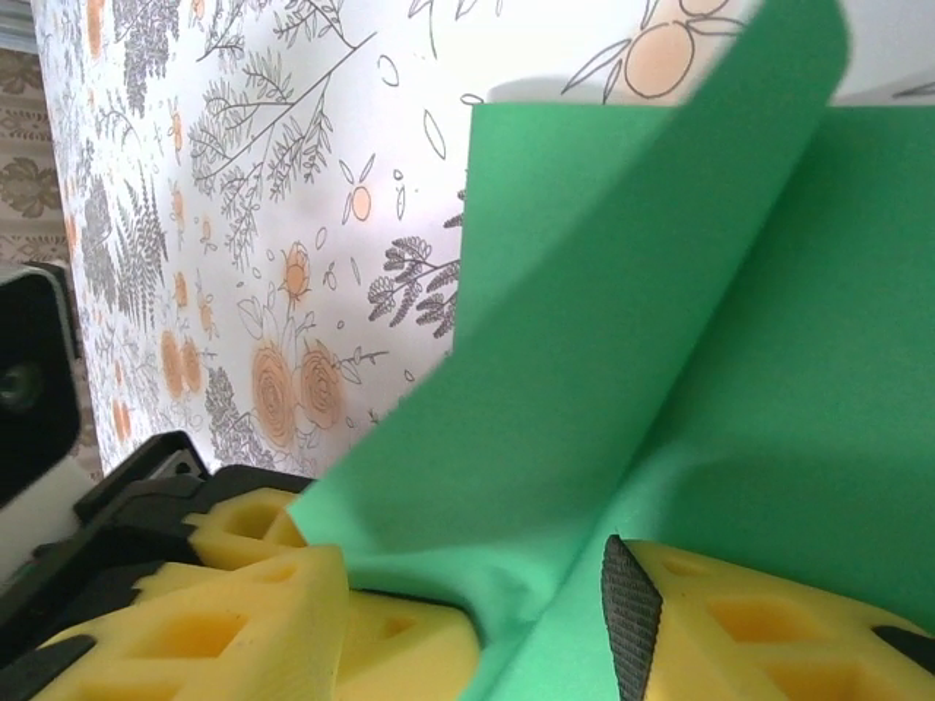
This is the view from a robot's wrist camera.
end effector lateral offset to the green sheet @ (748, 427) = 3.8cm right
Tool tip up/down in camera frame to the green sheet @ (748, 427) = up
